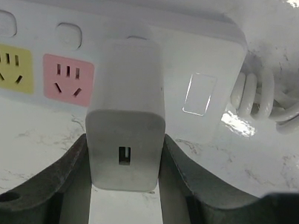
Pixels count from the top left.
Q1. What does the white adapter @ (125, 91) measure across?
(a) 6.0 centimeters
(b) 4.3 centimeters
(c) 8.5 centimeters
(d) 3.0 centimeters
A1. (d)

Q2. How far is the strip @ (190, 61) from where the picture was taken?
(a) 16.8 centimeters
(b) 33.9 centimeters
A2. (a)

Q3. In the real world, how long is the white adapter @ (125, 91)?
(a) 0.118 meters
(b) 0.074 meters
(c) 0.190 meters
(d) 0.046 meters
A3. (b)

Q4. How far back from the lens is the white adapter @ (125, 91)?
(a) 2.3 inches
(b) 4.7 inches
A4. (b)

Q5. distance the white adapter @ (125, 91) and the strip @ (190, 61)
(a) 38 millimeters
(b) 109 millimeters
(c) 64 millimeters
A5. (c)

